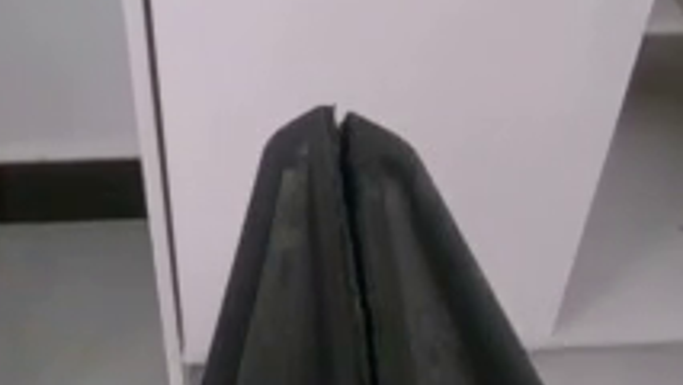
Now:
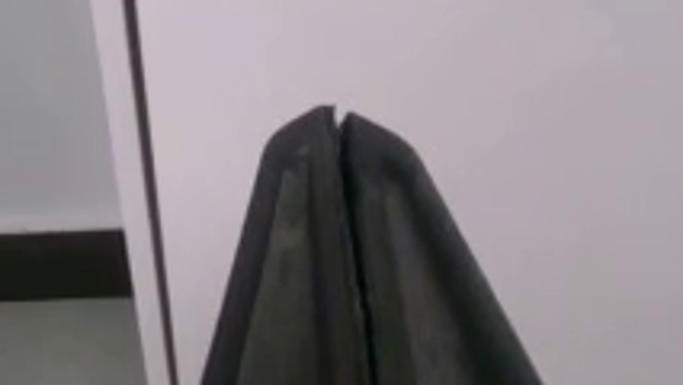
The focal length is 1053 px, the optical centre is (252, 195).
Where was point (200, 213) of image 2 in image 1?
[186, 94]
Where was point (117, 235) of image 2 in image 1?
[131, 165]
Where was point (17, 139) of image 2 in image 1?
[43, 82]
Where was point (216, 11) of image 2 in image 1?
out of view
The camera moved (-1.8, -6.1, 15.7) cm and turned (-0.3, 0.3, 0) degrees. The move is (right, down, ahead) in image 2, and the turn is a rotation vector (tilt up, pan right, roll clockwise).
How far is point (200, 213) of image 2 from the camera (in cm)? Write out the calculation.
Match in image 1: (186, 94)
Lens distortion: small
Corrected for the turn = (186, 94) rotated by (0.3, -0.3, 0) degrees = (180, 88)
Disparity in y = 88 - 213 = -125 px
Pixels from centre = 88 - 195 = -107 px
Depth = (focal length · move down - pixels from centre · move ahead) / disparity = (1053 · (-6.1) - (-107) · 15.7) / (-125) = (-6423.3 - (-1679.9)) / (-125) = -4743.4 / (-125) = 37.9 cm
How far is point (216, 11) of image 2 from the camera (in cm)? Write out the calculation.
Match in image 1: out of view, so can't triangulate
Depth by eye ≈ 32.3 cm
